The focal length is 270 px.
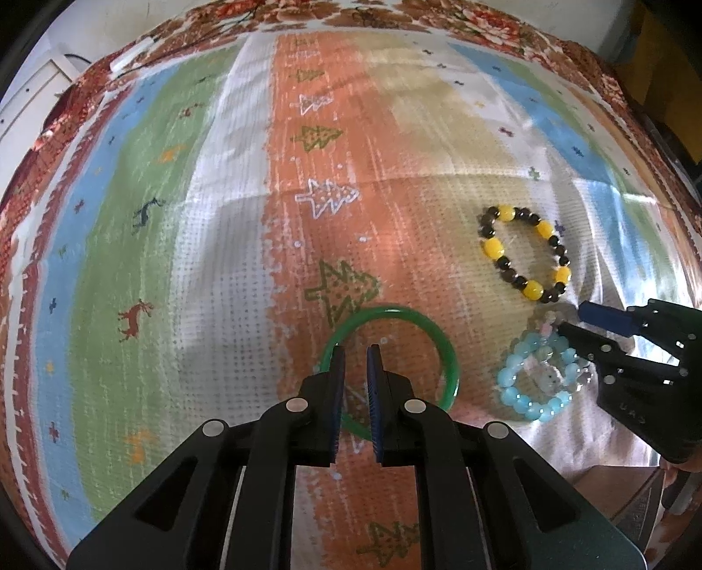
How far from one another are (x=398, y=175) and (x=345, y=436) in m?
0.172

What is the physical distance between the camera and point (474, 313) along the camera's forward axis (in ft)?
0.491

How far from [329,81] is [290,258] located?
8.92 inches

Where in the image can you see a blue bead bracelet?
[511,394]

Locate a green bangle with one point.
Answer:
[386,312]

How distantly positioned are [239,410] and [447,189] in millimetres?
194

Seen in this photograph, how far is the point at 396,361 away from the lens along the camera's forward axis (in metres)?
0.137

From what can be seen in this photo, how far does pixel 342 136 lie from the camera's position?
7.71 inches

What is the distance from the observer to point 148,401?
11.3cm

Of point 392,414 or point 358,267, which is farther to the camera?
point 358,267

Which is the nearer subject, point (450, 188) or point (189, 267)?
point (189, 267)

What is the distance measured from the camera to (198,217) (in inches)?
6.24

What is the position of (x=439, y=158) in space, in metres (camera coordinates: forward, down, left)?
(0.190, -0.104, -0.067)

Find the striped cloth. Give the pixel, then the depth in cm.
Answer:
[197,262], 14.6 cm

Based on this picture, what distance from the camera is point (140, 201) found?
16.1 cm

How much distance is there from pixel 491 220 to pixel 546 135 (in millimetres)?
210

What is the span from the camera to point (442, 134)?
0.203 m

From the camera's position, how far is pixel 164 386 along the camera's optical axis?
117 mm

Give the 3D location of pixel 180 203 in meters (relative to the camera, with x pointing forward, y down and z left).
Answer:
(0.162, -0.064, 0.129)

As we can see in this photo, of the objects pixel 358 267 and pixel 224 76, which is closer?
pixel 358 267

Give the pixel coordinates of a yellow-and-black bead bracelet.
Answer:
(493,247)
